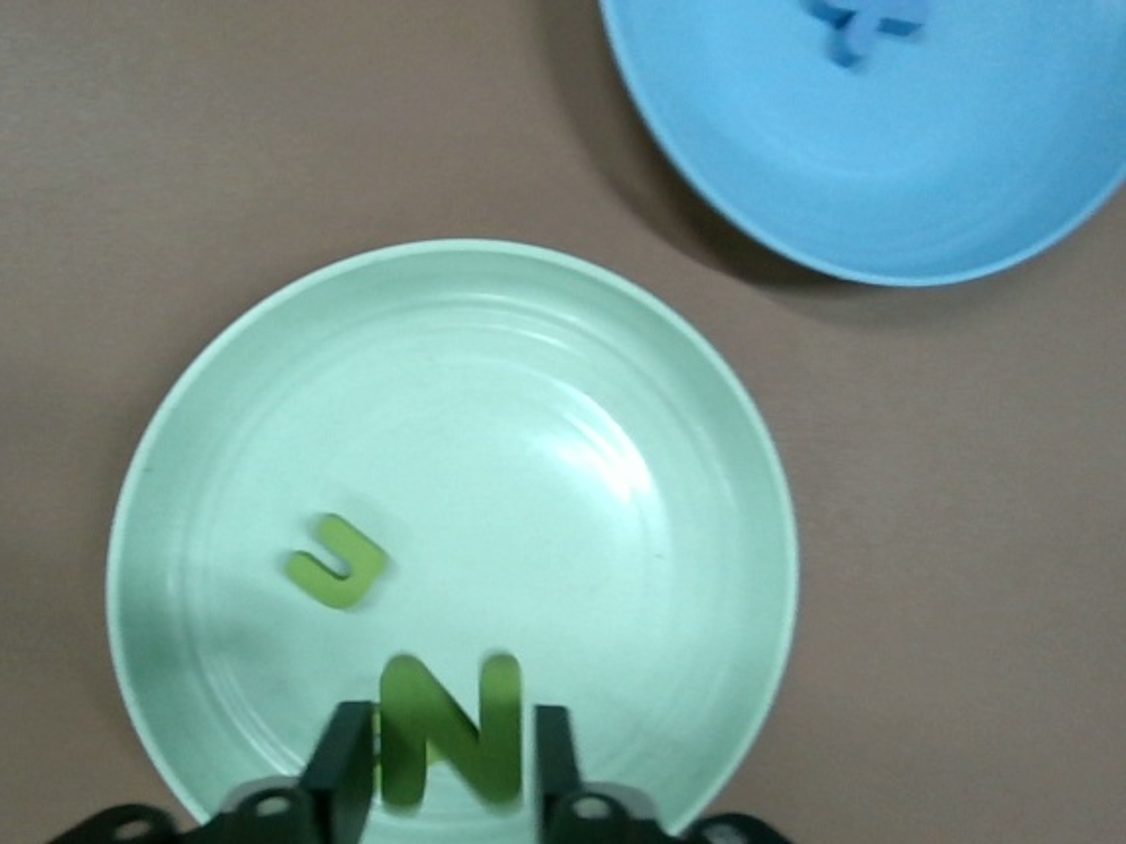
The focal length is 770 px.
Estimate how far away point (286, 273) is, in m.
0.23
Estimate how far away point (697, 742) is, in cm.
24.3
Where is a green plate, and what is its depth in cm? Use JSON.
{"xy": [480, 419], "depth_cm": 23.4}
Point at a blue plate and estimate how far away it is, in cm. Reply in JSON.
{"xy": [896, 156], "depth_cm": 24.9}
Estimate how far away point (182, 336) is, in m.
0.23
